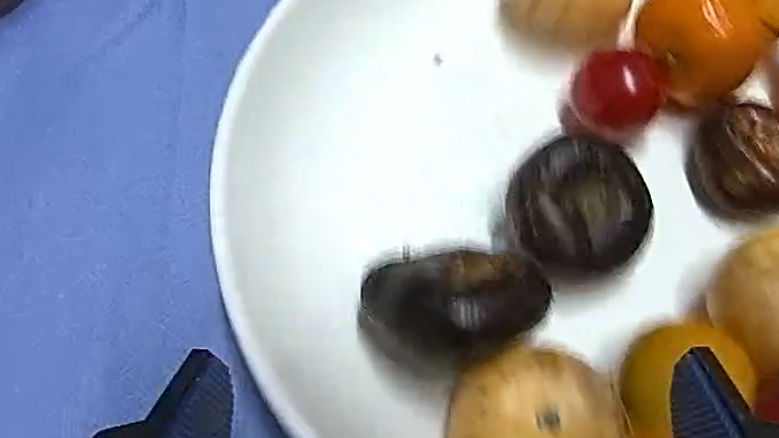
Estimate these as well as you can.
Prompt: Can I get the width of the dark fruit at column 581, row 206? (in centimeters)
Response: 4 cm, roughly.

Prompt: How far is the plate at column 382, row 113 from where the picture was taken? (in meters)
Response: I'd estimate 0.23 m.

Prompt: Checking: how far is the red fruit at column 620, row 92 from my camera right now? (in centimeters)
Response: 22 cm or so.

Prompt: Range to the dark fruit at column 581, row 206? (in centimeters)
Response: Its depth is about 20 cm.

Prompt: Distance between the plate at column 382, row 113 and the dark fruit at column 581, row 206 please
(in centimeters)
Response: About 8 cm.

